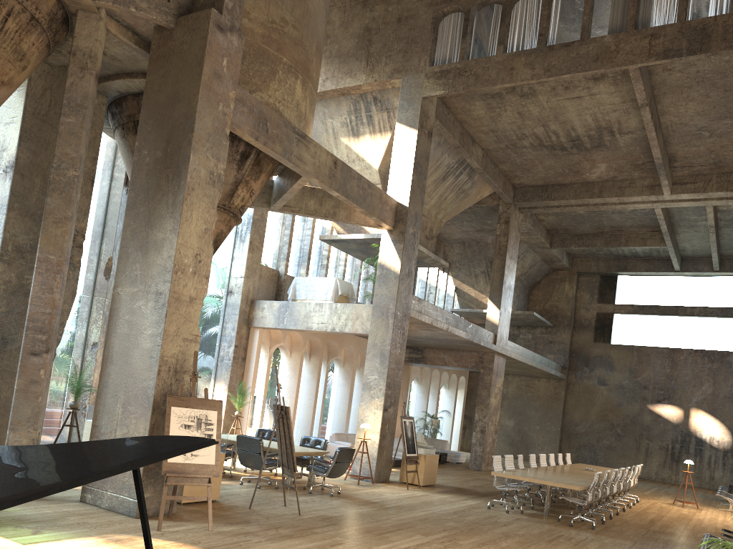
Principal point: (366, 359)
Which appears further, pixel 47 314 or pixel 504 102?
pixel 504 102

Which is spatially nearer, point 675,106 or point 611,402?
point 675,106

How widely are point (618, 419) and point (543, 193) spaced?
11.7 meters

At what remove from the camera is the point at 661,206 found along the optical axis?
1930cm

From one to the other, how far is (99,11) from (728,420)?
83.7 feet

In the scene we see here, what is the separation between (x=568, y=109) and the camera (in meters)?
15.2

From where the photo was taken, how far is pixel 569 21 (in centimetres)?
1859

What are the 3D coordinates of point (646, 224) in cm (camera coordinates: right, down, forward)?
(1012, -487, 2272)

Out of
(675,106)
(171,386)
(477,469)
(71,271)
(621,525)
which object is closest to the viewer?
(171,386)

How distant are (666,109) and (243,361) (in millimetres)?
11934

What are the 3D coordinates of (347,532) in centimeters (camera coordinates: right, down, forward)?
(-25, 230, 837)

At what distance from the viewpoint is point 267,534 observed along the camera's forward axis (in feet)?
25.1

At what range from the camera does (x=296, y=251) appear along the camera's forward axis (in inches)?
2240

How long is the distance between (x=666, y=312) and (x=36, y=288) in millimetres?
25223

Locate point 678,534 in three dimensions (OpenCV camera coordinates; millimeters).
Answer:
(5937, 3335, 11981)

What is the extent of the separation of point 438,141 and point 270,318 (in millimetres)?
6657

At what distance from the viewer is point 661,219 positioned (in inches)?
801

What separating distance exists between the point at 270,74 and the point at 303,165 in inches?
61.2

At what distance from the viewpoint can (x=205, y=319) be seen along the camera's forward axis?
5755 cm

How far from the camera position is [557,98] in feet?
48.3

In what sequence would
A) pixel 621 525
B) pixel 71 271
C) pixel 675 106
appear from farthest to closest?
pixel 675 106
pixel 621 525
pixel 71 271

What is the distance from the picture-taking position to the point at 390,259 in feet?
46.7

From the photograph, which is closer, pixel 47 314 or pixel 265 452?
pixel 47 314
